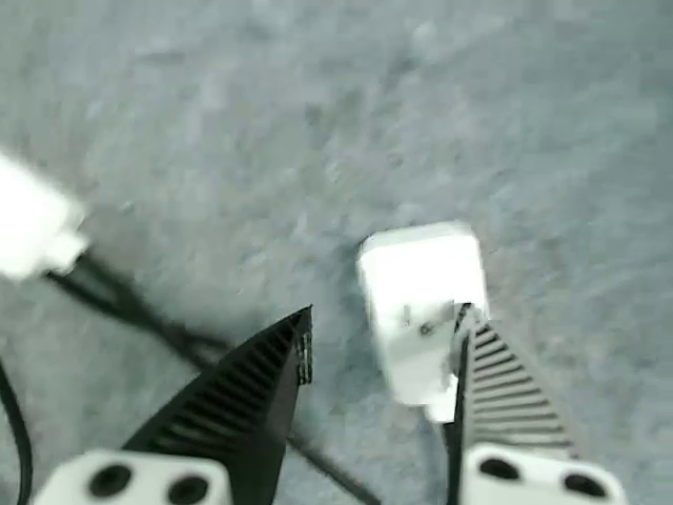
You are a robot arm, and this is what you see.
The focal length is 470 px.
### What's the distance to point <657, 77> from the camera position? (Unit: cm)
Roughly 11.5 centimetres.

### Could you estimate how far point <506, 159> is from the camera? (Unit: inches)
Roughly 4.9 inches.

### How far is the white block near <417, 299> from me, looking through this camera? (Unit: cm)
Roughly 14.0 centimetres.

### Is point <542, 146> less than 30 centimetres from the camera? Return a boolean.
True

